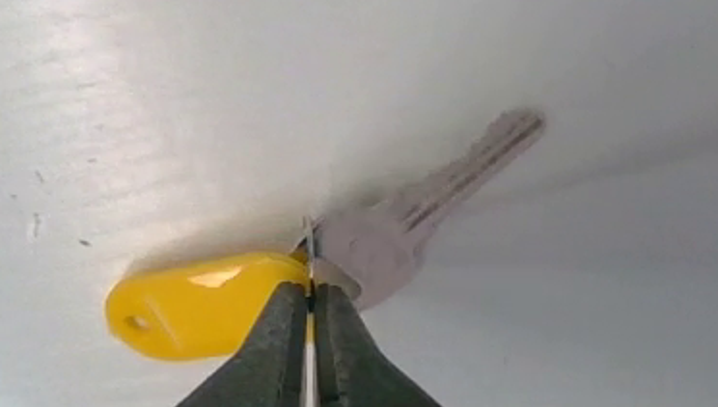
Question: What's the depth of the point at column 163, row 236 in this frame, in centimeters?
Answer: 16 centimeters.

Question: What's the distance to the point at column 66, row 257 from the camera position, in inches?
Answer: 7 inches.

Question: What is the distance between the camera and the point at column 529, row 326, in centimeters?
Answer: 17 centimeters.

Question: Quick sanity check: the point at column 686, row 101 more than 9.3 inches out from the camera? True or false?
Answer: False.

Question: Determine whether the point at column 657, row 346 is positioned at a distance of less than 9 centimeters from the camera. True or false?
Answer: False.

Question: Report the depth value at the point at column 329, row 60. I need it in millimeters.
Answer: 147 millimeters.

